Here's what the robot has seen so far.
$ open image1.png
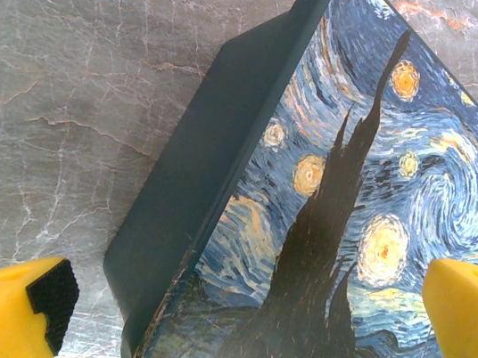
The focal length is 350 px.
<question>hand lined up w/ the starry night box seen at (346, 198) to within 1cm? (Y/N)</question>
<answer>N</answer>
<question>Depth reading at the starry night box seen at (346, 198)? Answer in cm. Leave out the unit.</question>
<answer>10.3</answer>
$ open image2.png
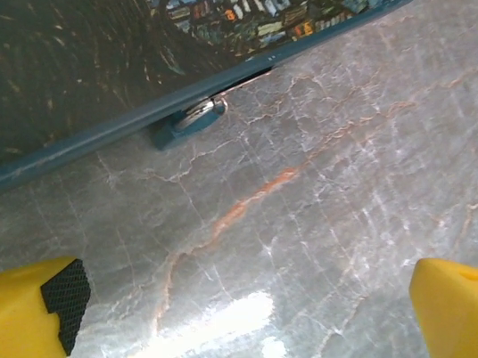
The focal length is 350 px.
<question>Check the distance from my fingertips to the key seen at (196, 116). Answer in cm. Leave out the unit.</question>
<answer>5.2</answer>
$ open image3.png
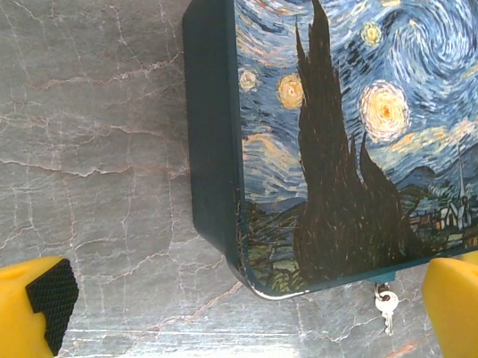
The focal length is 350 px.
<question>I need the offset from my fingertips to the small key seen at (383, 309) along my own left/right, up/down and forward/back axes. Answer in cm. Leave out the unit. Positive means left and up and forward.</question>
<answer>-8.7, -12.0, +8.7</answer>
